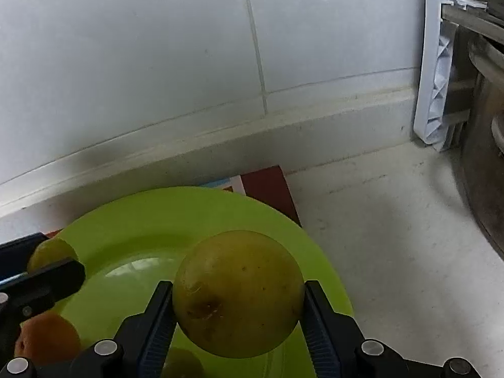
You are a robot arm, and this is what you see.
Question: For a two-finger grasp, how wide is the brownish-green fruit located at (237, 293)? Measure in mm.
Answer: About 45 mm.

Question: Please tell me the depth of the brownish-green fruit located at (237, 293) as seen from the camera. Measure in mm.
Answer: 95 mm, roughly.

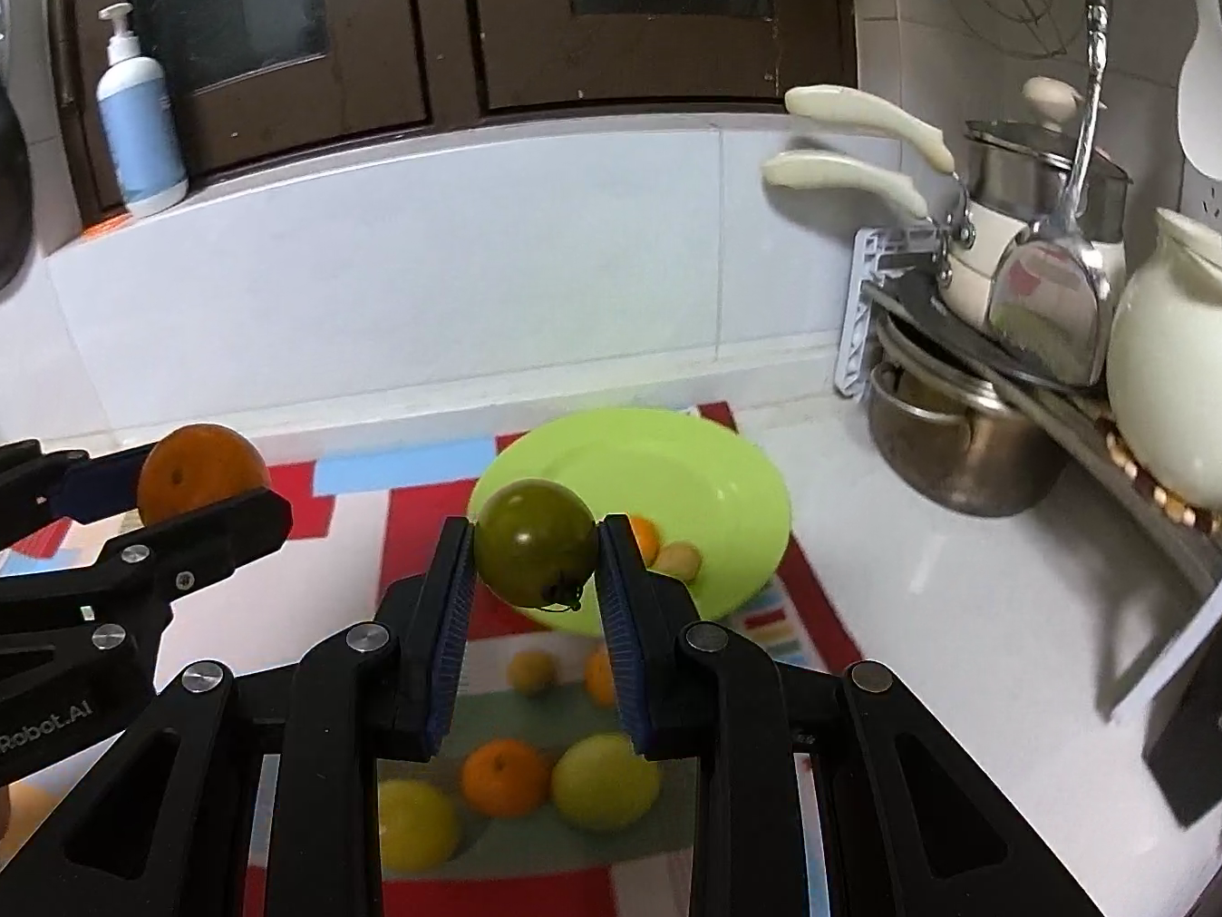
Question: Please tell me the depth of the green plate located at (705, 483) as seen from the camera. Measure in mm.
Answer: 396 mm, roughly.

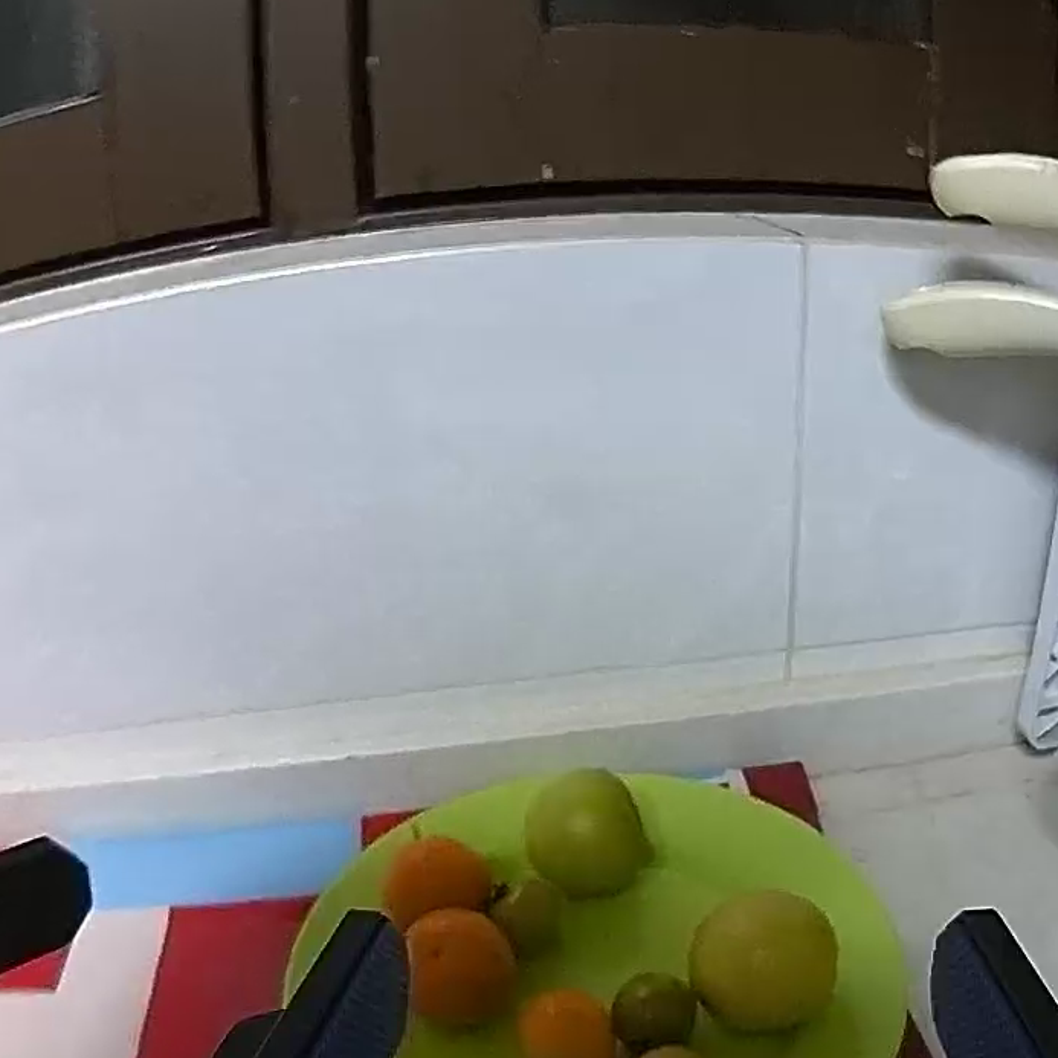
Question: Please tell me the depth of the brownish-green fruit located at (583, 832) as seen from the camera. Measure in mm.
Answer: 353 mm, roughly.

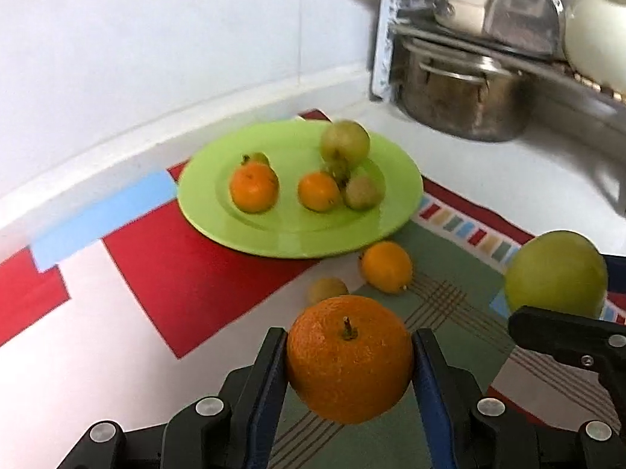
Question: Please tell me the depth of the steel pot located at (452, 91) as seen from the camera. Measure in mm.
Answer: 419 mm, roughly.

